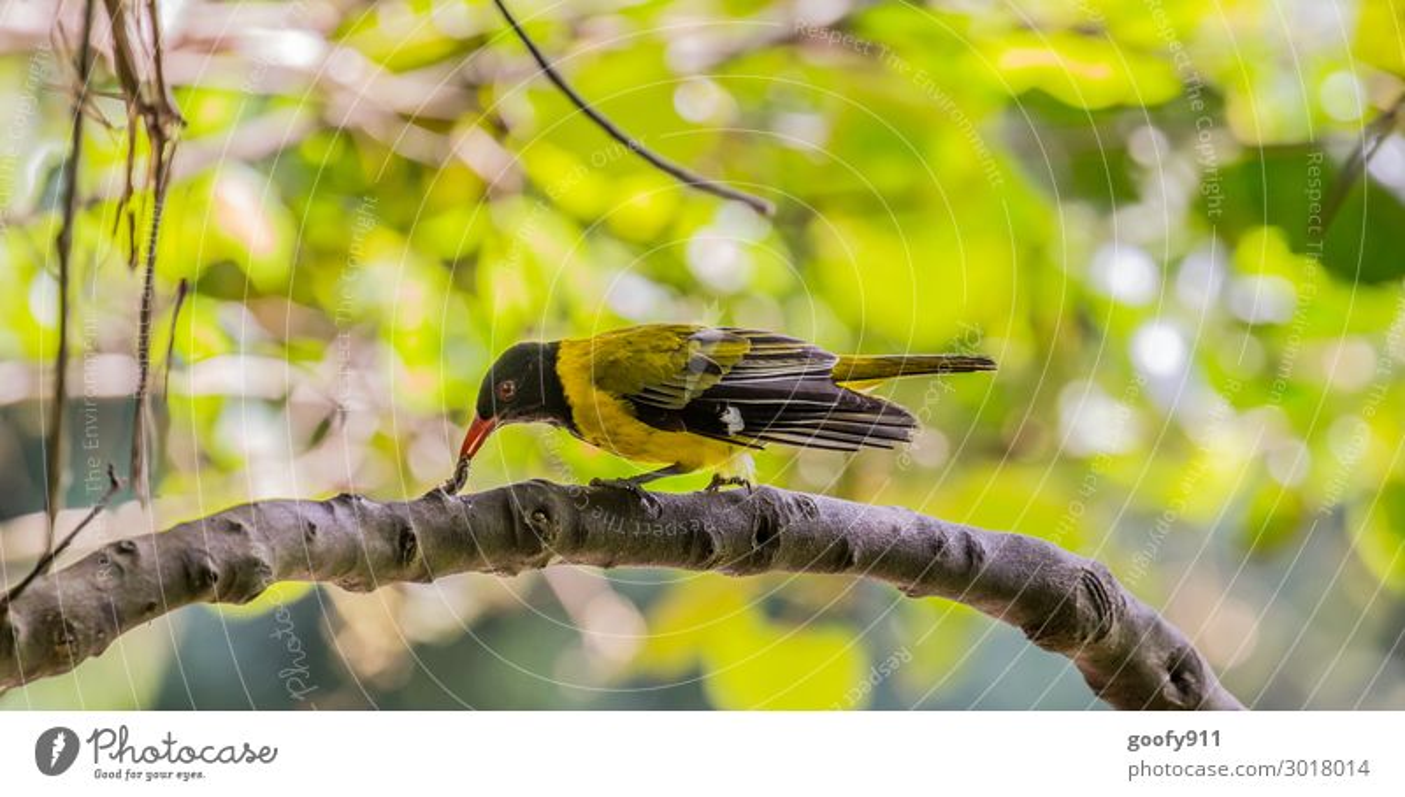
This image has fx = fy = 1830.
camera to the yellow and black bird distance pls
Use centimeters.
Around 69.4 centimetres.
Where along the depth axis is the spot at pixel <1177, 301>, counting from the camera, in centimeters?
About 79.9 centimetres from the camera.
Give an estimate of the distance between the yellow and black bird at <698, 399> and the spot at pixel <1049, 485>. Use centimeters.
About 16.7 centimetres apart.
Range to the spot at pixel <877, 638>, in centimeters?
Around 76.7 centimetres.
